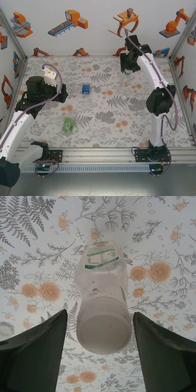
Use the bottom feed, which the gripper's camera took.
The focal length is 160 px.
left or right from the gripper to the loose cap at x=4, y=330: Left.
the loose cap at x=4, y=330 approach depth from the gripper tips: 8.3 centimetres.
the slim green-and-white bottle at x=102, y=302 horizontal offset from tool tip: Right by 0.2 centimetres.
